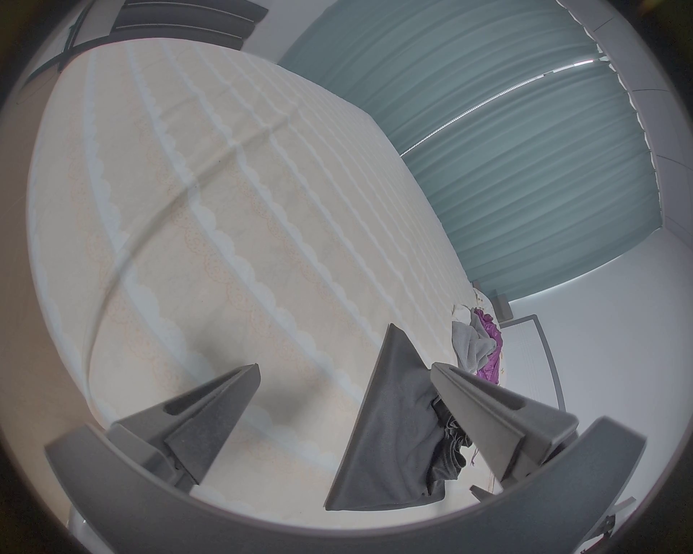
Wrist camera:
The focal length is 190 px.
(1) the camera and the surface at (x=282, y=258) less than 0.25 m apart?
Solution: Yes.
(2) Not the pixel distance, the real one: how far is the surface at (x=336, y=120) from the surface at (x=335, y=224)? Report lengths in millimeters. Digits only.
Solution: 445
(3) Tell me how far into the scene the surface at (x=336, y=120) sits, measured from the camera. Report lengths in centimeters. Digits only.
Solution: 46.5
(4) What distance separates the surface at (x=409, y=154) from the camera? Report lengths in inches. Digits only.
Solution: 51.0
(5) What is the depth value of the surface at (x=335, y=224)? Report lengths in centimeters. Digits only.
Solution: 26.8
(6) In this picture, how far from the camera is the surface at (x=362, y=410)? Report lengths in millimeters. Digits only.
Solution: 179
